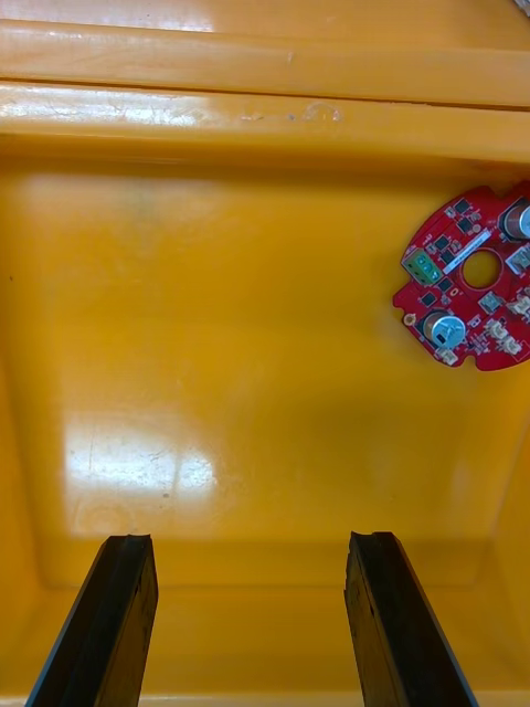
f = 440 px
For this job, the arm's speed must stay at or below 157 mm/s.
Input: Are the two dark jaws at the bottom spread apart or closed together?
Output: Spread apart
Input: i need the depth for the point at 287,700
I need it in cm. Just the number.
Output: 24.4
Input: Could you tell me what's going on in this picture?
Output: The camera looks down into a shiny yellow-orange bin that is mostly empty. A red circuit board with a round hole and some silver cylindrical parts lies toward the right, partly cut off by the edge of the photo. Two dark gripper fingers reach in from the bottom.
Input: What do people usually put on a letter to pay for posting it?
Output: A postage stamp
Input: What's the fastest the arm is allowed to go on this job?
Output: The arm may go no faster than 157 mm/s.
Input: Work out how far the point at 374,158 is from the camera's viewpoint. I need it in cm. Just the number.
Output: 15.4
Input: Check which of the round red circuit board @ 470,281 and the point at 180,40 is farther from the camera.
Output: round red circuit board @ 470,281
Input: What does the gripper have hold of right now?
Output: Nothing
